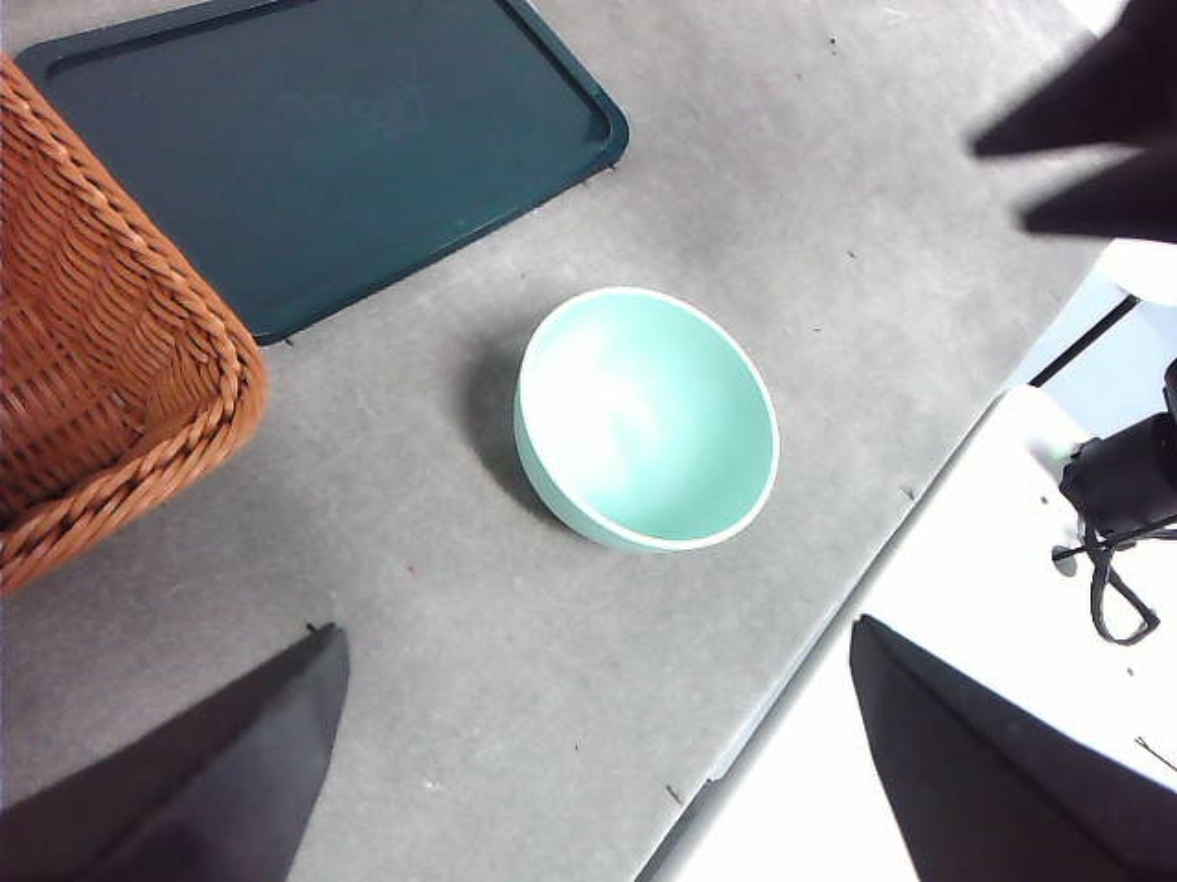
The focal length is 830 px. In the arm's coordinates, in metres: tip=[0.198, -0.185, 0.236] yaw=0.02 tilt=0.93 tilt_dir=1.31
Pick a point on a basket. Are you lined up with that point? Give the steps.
Basket: at (133, 386)
Going straight down, the gripper lands at: (397, 808)
Offset right in the image ~ -0.115 m
Offset up in the image ~ 0.133 m
Image right, in the arm's axes = (cos(yaw), sin(yaw)) = (cos(0.02), sin(0.02)) = (1.000, 0.020)
Image up, in the arm's axes = (-sin(yaw), cos(yaw)) = (-0.020, 1.000)
Move = offset right * image right + offset up * image up = -0.115 * (1.000, 0.020) + 0.133 * (-0.020, 1.000) = (-0.118, 0.131) m
Target = tip + move = (0.198, -0.185) + (-0.118, 0.131) = (0.080, -0.054) m
Distance to move = sqrt((-0.118)**2 + 0.131**2) = 0.176 m
Lined up (within 0.02 m)? 0.176 >= 0.02, so no
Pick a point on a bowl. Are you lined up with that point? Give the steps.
Bowl: at (648, 440)
Going straight down, the gripper lands at: (397, 808)
Offset right in the image ~ 0.101 m
Offset up in the image ~ 0.170 m
Image right, in the arm's axes = (cos(yaw), sin(yaw)) = (cos(0.02), sin(0.02)) = (1.000, 0.020)
Image up, in the arm's axes = (-sin(yaw), cos(yaw)) = (-0.020, 1.000)
Move = offset right * image right + offset up * image up = 0.101 * (1.000, 0.020) + 0.170 * (-0.020, 1.000) = (0.098, 0.172) m
Target = tip + move = (0.198, -0.185) + (0.098, 0.172) = (0.296, -0.013) m
Distance to move = sqrt(0.098**2 + 0.172**2) = 0.198 m
Lined up (within 0.02 m)? 0.198 >= 0.02, so no
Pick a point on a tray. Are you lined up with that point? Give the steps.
Tray: at (317, 146)
Going straight down, the gripper lands at: (397, 808)
Offset right in the image ~ -0.074 m
Offset up in the image ~ 0.285 m
Image right, in the arm's axes = (cos(yaw), sin(yaw)) = (cos(0.02), sin(0.02)) = (1.000, 0.020)
Image up, in the arm's axes = (-sin(yaw), cos(yaw)) = (-0.020, 1.000)
Move = offset right * image right + offset up * image up = -0.074 * (1.000, 0.020) + 0.285 * (-0.020, 1.000) = (-0.080, 0.284) m
Target = tip + move = (0.198, -0.185) + (-0.080, 0.284) = (0.118, 0.099) m
Distance to move = sqrt((-0.080)**2 + 0.284**2) = 0.295 m
Lined up (within 0.02 m)? 0.295 >= 0.02, so no
